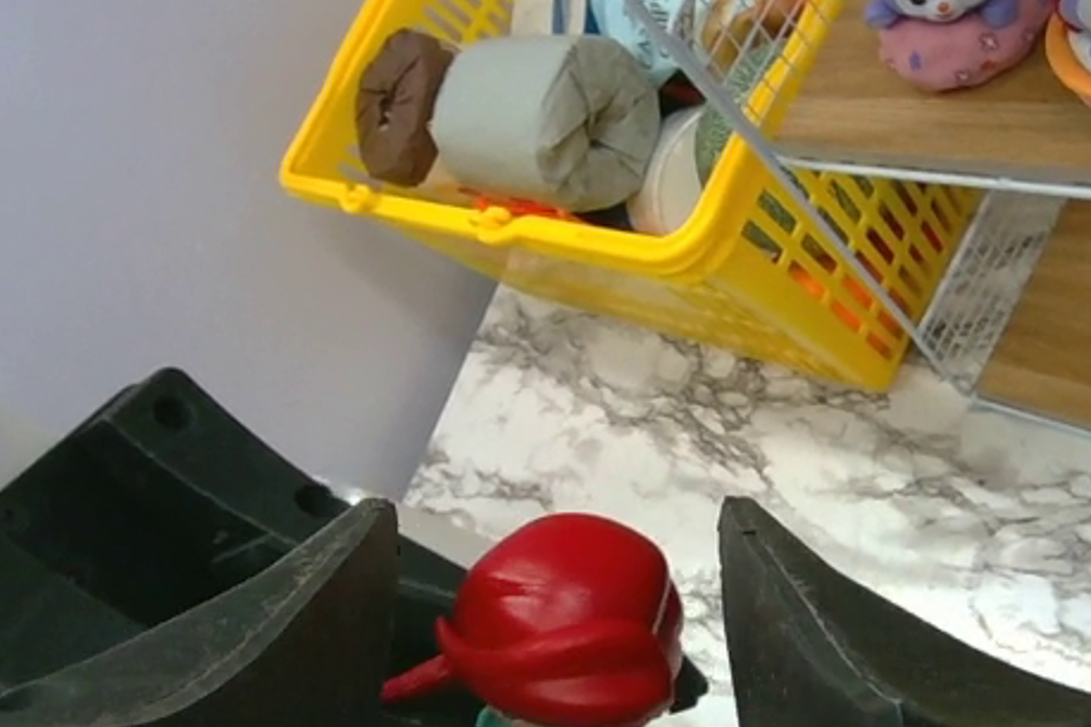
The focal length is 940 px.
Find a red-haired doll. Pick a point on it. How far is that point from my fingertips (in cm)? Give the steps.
Where the fingertips would meet: at (556, 522), depth ≈ 14.9 cm
Red-haired doll: at (565, 625), depth ≈ 12.9 cm
Ahead = object depth − fingertip depth = 12.9 − 14.9 = -2.0 cm
Right of the fingertips ≈ 0.2 cm
Down from the fingertips ≈ 1.2 cm
Total distance = √(ahead² + right² + down²) = √((-2.0)² + 0.2² + 1.2²) = 2.3 cm
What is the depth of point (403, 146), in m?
0.643
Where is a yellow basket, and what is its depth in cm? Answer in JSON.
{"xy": [782, 303], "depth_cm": 46.6}
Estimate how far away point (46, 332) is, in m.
0.671
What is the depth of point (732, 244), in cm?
40.0
